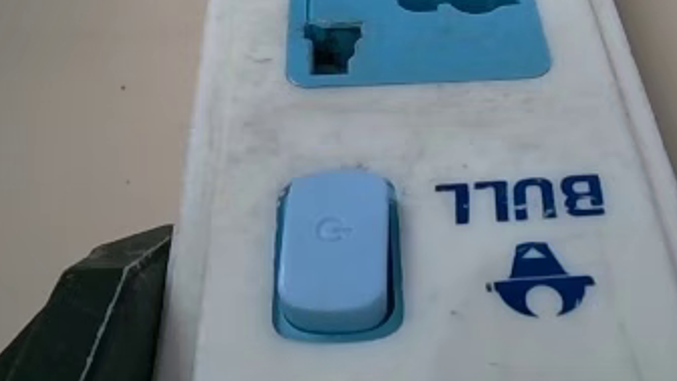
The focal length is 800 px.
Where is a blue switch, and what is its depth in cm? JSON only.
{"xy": [335, 252], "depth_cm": 7.6}
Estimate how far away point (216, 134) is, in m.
0.09
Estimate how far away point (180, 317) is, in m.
0.08
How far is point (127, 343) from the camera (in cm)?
7.1
